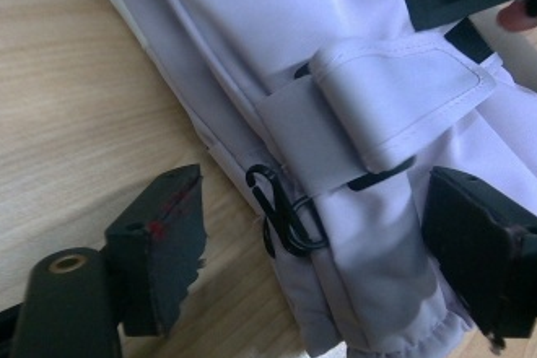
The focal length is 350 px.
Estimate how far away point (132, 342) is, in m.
0.095
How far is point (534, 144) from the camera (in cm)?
13.4
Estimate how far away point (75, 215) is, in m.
0.101
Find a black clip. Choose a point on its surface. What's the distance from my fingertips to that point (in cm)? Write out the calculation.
Where the fingertips would meet: at (313, 199), depth ~ 11.2 cm
Black clip: at (300, 244), depth ~ 8.7 cm
Forward = object depth - fingertip depth = 8.7 - 11.2 = -2.5 cm
Right of the fingertips ~ -0.6 cm
Down from the fingertips ~ 1.0 cm
Total distance = sqrt(forward**2 + right**2 + down**2) = sqrt((-2.5)**2 + (-0.6)**2 + 1.0**2) = 2.8 cm
